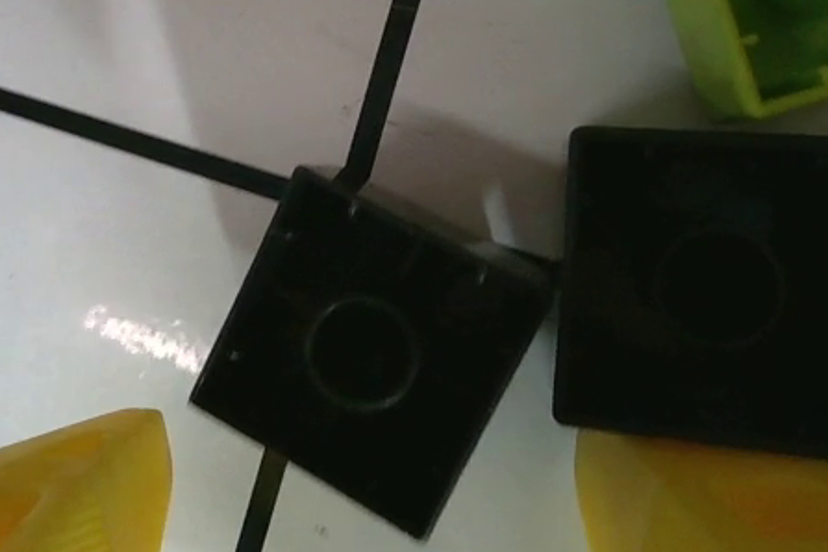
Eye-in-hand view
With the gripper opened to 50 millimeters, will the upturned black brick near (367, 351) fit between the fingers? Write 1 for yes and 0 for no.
1
